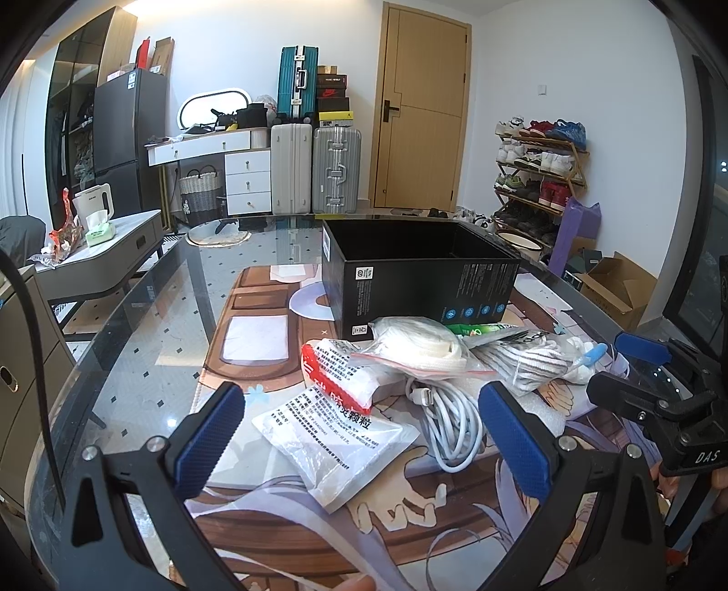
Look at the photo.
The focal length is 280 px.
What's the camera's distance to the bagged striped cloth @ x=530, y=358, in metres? Somewhere near 0.15 m.
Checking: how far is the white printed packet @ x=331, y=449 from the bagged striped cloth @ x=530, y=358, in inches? Close to 5 in.
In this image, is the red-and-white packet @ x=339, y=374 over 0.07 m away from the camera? Yes
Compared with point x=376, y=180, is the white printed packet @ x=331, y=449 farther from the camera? No
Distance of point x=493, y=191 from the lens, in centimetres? The depth is 213 cm.
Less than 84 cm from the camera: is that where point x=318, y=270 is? Yes
